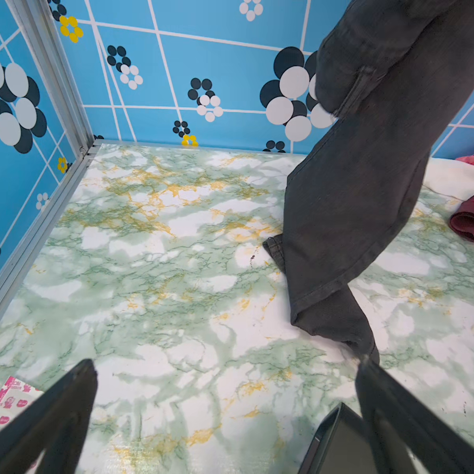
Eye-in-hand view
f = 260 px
Input: In the picture, would the pink-printed packet at (17, 394) be moved right or left to get to the plain charcoal-black soft fabric garment at (407, 55)?
Output: right
Input: To bring the pink-printed packet at (17, 394) over to the plain charcoal-black soft fabric garment at (407, 55), does the robot need to move it down or up in the image?
Output: up
